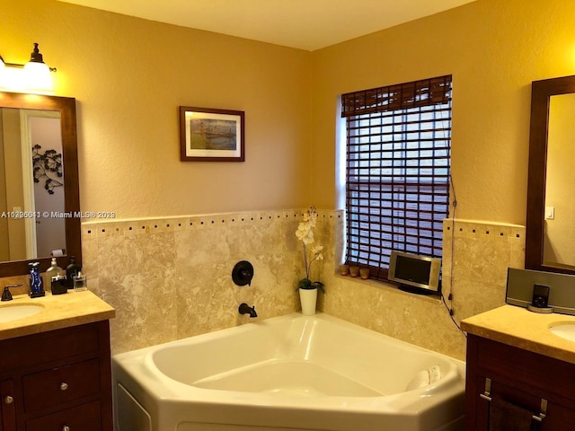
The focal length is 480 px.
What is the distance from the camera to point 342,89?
3.22m

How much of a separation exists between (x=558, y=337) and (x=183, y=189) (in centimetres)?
209

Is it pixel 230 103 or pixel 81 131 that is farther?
pixel 230 103

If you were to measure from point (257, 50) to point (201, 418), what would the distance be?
89.3 inches

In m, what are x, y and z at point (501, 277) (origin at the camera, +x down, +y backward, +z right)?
(0.31, -2.38, 1.07)

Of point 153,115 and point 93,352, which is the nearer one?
point 93,352

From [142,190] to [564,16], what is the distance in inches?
90.5

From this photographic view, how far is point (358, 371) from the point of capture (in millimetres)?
2957

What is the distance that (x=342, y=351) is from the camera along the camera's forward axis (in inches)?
122

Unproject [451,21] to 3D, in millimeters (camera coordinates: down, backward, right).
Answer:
(-1041, -2562, 882)

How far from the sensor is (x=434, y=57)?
266 centimetres

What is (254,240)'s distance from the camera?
10.6 ft

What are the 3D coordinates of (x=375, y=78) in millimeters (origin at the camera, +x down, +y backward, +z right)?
(-861, -2994, 551)

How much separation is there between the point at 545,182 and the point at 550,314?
60cm

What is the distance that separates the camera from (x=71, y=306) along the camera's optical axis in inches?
85.5

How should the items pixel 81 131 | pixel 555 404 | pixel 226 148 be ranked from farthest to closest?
pixel 226 148
pixel 81 131
pixel 555 404

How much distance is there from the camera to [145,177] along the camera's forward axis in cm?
277

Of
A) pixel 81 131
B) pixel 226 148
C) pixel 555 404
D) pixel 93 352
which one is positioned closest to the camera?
pixel 555 404

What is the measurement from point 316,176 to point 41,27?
1.92 meters

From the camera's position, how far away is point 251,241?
10.5ft

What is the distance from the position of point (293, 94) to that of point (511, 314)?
206 cm

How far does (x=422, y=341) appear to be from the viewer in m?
2.78

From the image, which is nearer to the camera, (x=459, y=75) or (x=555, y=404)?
(x=555, y=404)
